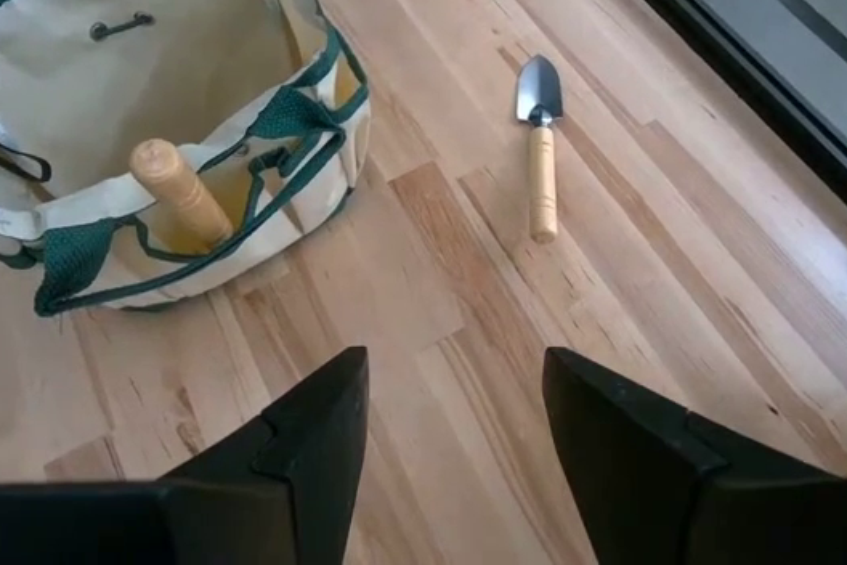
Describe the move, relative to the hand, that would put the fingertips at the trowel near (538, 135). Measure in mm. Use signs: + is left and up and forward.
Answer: (-77, 19, 285)
